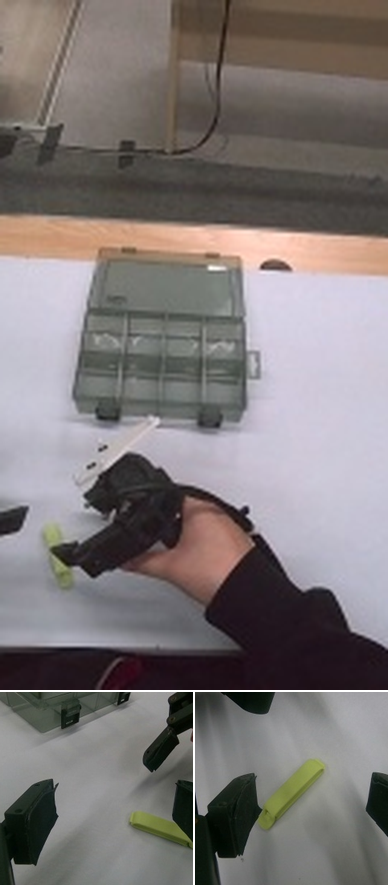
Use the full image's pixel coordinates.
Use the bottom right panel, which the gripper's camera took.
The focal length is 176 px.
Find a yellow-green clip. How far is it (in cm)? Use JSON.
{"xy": [291, 792], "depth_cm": 12.8}
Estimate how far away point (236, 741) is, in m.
0.169
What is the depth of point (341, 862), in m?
0.117
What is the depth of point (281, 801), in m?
0.127
